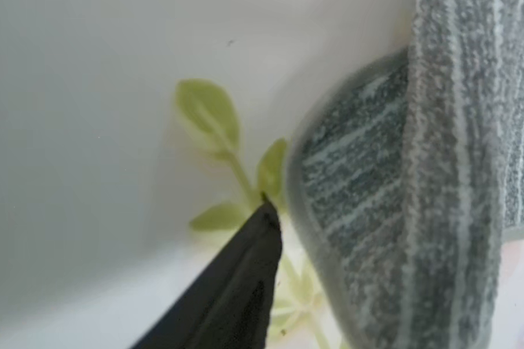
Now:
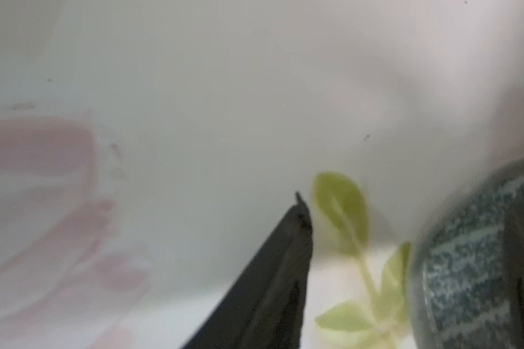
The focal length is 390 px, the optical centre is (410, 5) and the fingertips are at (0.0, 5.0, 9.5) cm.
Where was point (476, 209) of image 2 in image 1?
[338, 115]
